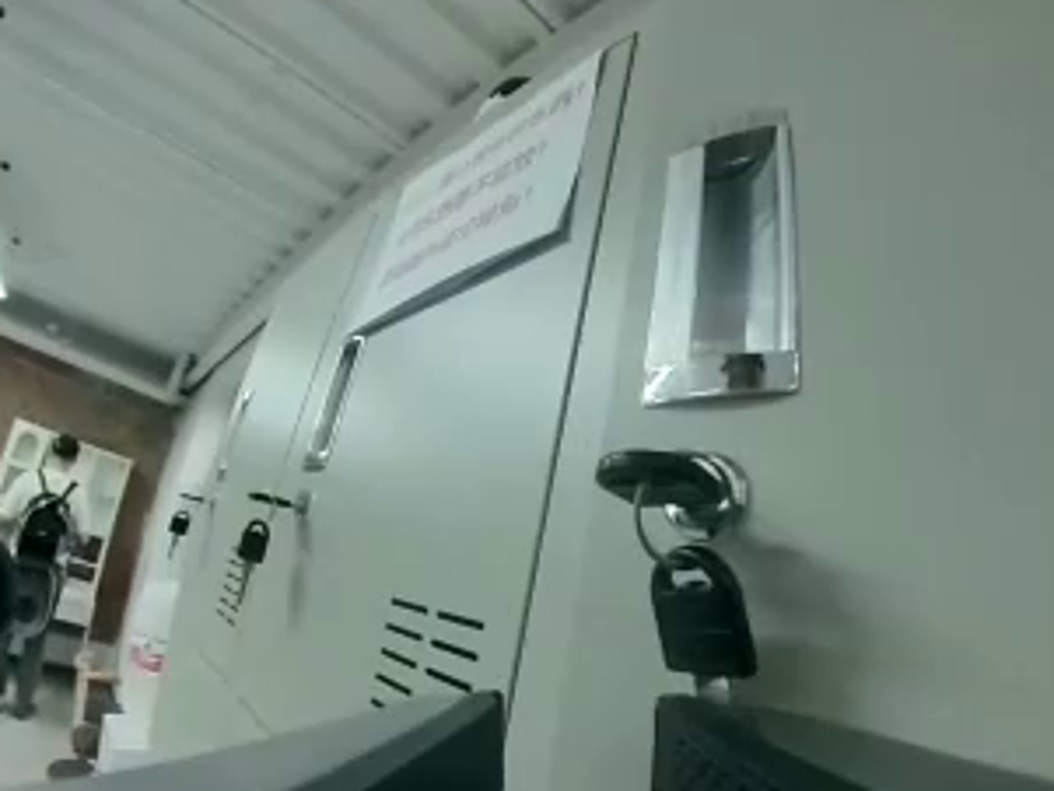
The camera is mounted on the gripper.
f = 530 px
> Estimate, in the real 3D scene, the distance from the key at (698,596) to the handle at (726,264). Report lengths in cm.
10 centimetres
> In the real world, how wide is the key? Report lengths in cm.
2 centimetres
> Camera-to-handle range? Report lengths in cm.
16 centimetres
